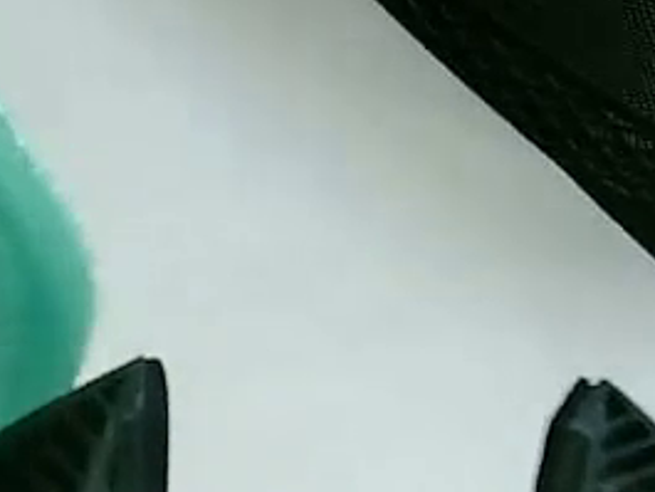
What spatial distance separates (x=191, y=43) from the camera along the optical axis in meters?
0.38

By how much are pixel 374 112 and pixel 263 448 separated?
13.5 cm

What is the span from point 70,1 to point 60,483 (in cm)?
28.2

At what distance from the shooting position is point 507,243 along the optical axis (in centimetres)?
41.1

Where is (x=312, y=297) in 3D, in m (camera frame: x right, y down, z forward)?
(-0.005, 0.017, 0.364)

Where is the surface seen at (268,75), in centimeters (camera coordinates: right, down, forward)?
(-2.1, -6.0, 39.1)

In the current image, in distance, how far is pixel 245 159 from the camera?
373 mm

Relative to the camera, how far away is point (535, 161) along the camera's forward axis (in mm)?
433

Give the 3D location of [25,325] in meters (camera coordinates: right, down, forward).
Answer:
(-0.087, 0.023, 0.314)

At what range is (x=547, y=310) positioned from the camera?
1.337ft

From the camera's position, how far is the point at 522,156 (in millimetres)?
431

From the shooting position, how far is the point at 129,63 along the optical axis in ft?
1.20

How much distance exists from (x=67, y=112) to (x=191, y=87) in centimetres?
4.6

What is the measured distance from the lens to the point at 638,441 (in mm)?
123

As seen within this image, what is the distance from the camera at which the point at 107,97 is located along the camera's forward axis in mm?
356

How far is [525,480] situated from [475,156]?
0.12 metres

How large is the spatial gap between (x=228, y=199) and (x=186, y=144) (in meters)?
0.02

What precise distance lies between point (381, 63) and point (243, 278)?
111 millimetres
